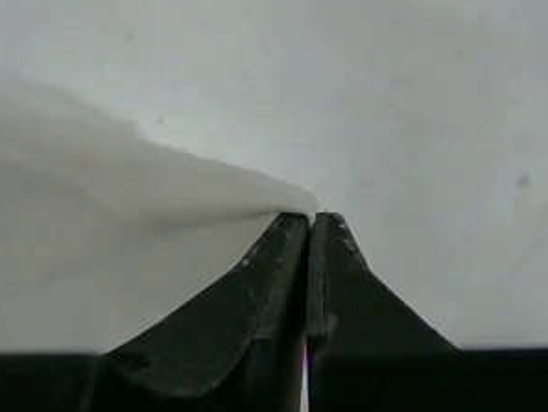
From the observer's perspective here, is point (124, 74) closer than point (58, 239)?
No

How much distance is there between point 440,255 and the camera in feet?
1.422

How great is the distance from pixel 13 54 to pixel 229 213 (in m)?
0.126

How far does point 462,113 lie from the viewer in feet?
1.513

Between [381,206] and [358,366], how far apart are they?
15.28 inches

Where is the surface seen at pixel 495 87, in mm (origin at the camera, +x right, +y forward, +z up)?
(153, 481, 81)

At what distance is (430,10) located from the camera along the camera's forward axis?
18.19 inches

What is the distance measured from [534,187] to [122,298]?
0.960 feet

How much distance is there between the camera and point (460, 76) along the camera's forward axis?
467mm

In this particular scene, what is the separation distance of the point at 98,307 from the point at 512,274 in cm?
26.5

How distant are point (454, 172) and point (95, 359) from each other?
434 millimetres

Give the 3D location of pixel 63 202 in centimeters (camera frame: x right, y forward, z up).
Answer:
(-9.4, 33.1, 0.2)

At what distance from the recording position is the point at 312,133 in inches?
15.82

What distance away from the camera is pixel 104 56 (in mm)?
350

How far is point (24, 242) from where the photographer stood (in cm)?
32.1

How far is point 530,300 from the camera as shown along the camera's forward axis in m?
0.465

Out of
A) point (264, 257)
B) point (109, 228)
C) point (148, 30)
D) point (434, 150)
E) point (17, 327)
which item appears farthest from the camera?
point (434, 150)

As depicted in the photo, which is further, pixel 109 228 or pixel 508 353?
pixel 109 228

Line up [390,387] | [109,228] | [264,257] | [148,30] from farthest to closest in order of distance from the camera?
[148,30] → [109,228] → [264,257] → [390,387]

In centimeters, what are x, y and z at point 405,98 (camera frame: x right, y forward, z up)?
(8.2, 43.9, 6.7)

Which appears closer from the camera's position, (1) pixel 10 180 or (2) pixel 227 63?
(1) pixel 10 180

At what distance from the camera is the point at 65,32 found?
342 millimetres

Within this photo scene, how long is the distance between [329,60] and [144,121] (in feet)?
0.397
